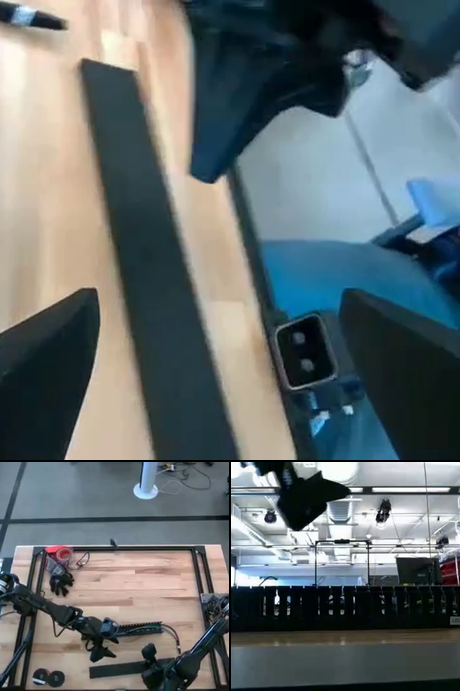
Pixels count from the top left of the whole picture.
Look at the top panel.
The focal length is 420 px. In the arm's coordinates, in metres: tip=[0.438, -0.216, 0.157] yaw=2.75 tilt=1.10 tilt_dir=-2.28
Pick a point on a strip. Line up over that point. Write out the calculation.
Strip: pixel (143, 256)
Where the gripper would land: (51, 428)
Error right in the image ≈ 0.039 m
Error up in the image ≈ 0.116 m
Image right, in the arm's axes = (cos(yaw), sin(yaw)) = (cos(2.75), sin(2.75)) = (-0.924, 0.382)
Image up, in the arm's axes = (-sin(yaw), cos(yaw)) = (-0.382, -0.924)
Move = error right × image right + error up × image up = 0.039 × (-0.924, 0.382) + 0.116 × (-0.382, -0.924) = (-0.080, -0.092) m
Target = tip + move = (0.438, -0.216) + (-0.080, -0.092) = (0.358, -0.308) m
Length of the move = √((-0.080)² + (-0.092)²) = 0.122 m
Lined up to begin with (within 0.02 m)? 0.122 ≥ 0.02, so no
